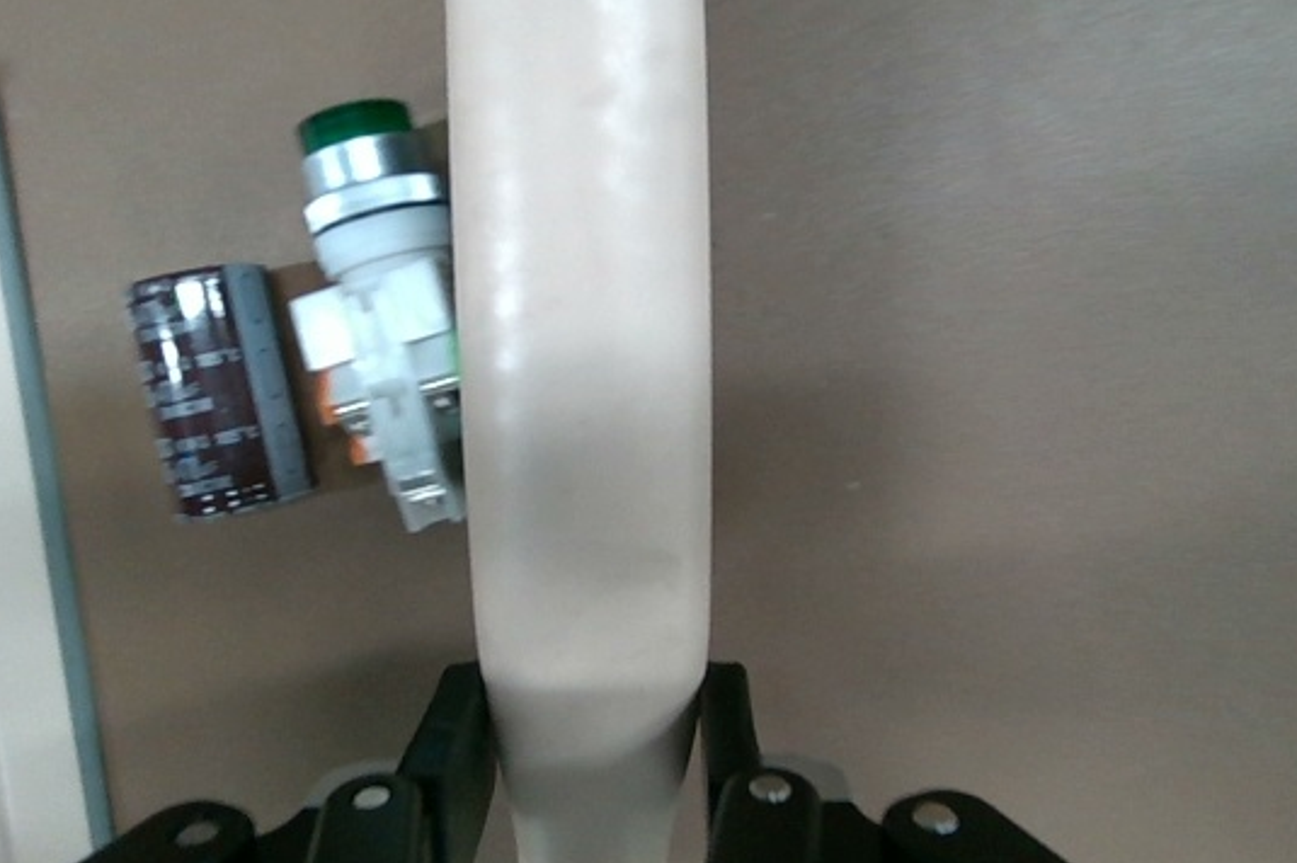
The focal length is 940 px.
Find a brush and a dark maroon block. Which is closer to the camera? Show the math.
Brush: pixel (587, 272), depth ≈ 12.2 cm
Dark maroon block: pixel (216, 389), depth ≈ 19.0 cm
Compare the depths: 12.2 < 19.0
Answer: brush
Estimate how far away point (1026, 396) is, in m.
0.181
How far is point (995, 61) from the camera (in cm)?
17.6
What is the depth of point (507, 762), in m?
0.141
